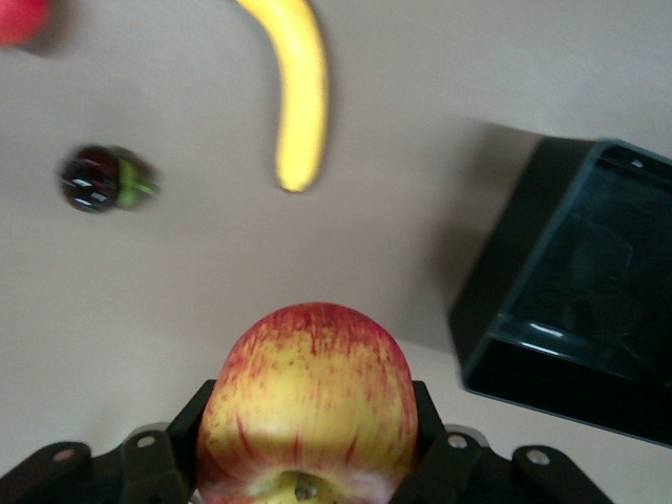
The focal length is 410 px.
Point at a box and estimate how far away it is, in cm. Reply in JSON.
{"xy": [561, 317], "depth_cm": 45.9}
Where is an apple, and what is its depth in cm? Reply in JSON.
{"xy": [311, 414], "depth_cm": 10.2}
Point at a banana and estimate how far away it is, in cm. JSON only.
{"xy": [288, 21], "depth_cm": 31.2}
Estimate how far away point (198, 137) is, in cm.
38.4
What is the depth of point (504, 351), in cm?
45.8
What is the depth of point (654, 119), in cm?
37.6
